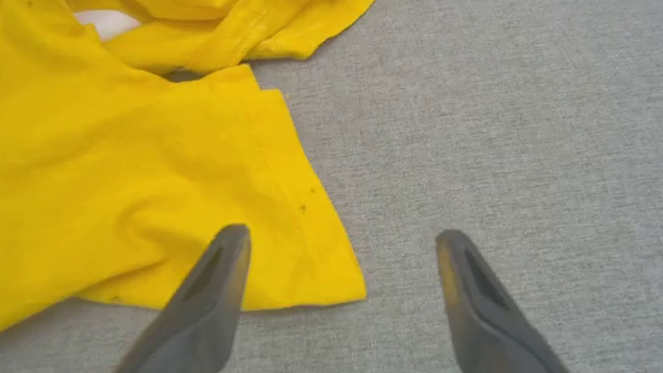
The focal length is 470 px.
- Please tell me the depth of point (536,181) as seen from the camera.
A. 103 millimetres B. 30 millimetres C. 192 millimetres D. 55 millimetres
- C. 192 millimetres
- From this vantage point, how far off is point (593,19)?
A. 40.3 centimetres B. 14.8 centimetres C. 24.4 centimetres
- C. 24.4 centimetres
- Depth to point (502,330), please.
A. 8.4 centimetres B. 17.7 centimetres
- A. 8.4 centimetres
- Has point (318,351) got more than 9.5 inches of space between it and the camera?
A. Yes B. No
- B. No
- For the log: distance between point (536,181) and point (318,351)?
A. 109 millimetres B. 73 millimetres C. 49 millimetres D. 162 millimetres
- A. 109 millimetres
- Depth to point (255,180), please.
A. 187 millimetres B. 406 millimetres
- A. 187 millimetres
